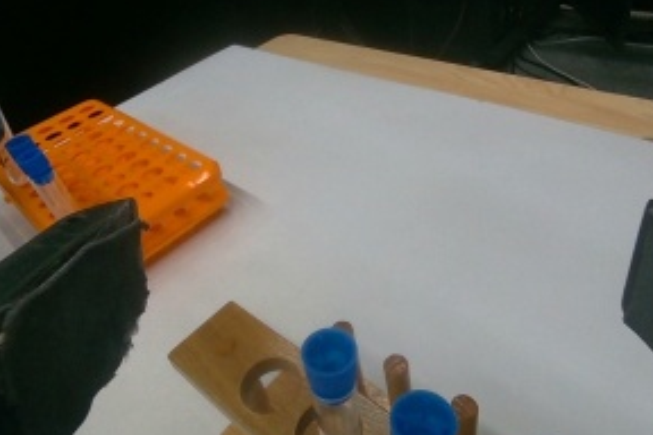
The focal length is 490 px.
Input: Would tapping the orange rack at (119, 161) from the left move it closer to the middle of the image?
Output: yes
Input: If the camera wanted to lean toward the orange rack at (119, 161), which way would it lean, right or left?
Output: left
